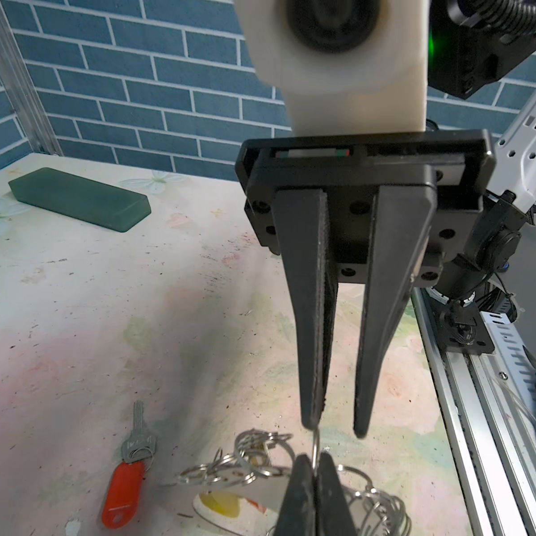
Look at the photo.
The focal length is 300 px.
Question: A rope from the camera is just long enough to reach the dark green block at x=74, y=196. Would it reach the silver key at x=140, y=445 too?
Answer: yes

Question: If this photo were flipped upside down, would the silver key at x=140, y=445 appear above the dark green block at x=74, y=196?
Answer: yes

